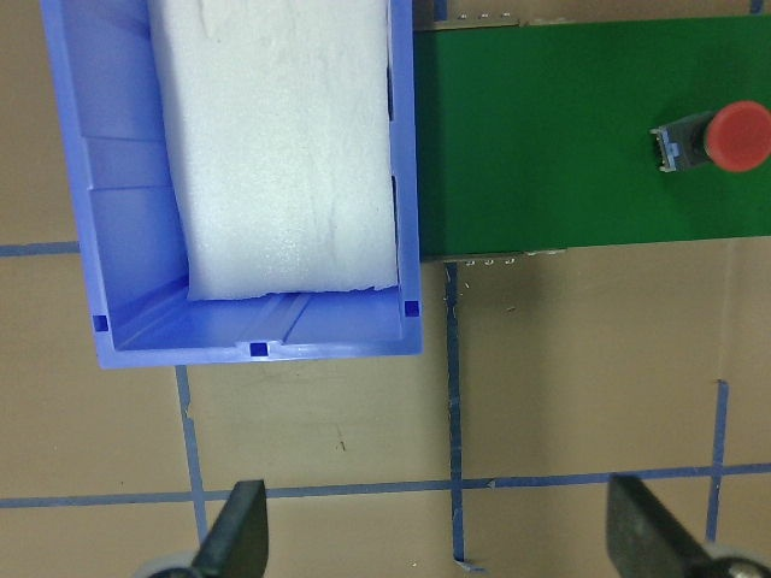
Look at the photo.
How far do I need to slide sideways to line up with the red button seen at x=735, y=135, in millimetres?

191 mm to the right

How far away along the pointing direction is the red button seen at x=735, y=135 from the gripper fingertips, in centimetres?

18.7 cm

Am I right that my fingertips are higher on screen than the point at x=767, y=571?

yes

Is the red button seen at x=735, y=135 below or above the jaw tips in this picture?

above

